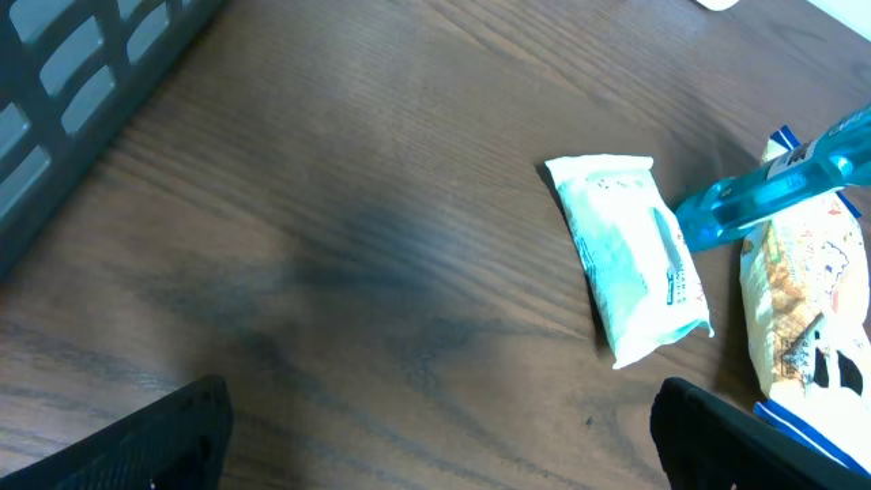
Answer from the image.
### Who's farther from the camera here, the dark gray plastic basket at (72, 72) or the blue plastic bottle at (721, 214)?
the blue plastic bottle

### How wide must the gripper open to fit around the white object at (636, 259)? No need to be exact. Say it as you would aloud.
six centimetres

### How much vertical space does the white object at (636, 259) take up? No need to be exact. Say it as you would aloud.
four centimetres

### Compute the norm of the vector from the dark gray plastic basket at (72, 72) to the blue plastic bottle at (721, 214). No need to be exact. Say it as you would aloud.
thirty-two centimetres

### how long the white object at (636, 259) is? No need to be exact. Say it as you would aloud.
twelve centimetres

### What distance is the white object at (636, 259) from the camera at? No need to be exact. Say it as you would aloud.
twenty-three centimetres

